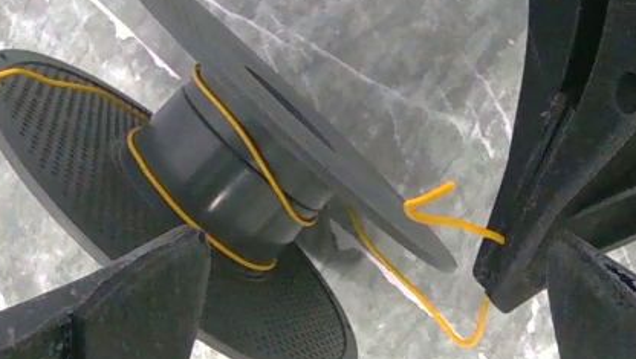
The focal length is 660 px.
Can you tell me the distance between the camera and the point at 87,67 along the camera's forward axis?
0.438 meters

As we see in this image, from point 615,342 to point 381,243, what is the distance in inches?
11.23

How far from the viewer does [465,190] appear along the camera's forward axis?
37.1cm

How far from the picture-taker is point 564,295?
0.126 metres

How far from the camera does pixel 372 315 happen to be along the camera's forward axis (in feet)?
1.245

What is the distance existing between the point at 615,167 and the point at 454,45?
0.231 metres

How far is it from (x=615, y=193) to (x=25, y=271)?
38.0 centimetres

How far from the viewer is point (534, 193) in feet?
0.536

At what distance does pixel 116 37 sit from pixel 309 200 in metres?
0.229

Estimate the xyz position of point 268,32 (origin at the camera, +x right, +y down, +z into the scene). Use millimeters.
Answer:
(-29, -90, 409)

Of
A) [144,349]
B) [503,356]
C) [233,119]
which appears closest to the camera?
[144,349]

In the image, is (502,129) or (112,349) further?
(502,129)

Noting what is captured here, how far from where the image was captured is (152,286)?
12.2 cm

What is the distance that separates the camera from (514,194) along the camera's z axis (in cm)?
17.1

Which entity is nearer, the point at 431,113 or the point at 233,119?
the point at 233,119

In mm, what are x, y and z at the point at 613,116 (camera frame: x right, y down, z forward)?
(65, -14, 138)

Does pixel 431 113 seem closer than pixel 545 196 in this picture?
No

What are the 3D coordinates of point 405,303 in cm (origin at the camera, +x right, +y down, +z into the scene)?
(5.1, 7.0, 37.5)

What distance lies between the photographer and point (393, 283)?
37.7cm

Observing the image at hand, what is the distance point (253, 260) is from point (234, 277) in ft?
0.048

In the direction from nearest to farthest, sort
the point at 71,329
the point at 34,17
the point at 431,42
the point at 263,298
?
1. the point at 71,329
2. the point at 263,298
3. the point at 431,42
4. the point at 34,17

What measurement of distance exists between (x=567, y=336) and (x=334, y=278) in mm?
267

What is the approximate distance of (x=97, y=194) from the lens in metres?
0.235
